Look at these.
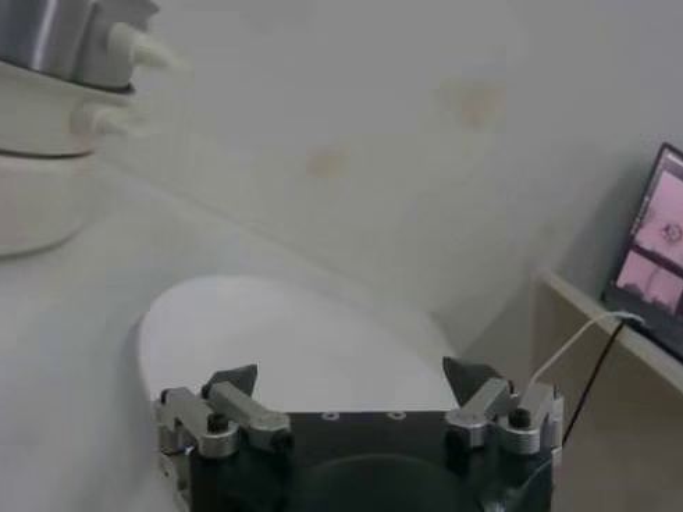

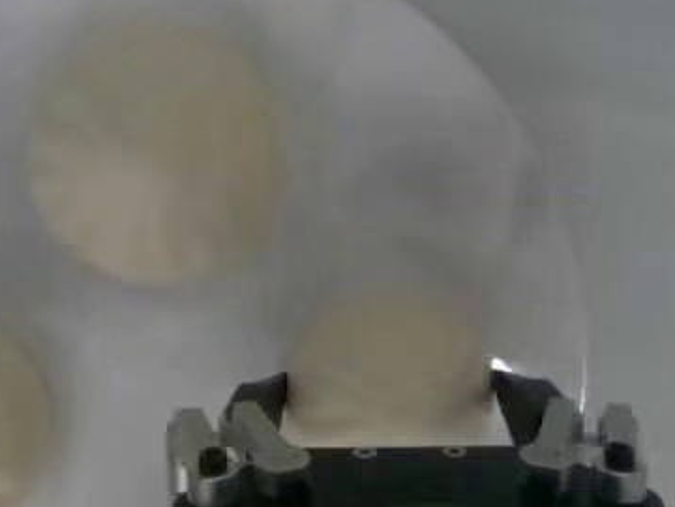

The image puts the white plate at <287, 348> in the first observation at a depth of 43.0 cm.
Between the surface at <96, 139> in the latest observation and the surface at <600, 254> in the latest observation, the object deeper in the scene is the surface at <600, 254> in the latest observation.
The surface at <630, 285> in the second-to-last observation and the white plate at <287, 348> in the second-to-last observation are 52.8 cm apart.
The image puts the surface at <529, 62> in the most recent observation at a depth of 24.9 cm.
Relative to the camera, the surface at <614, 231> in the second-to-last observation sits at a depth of 75.5 cm.
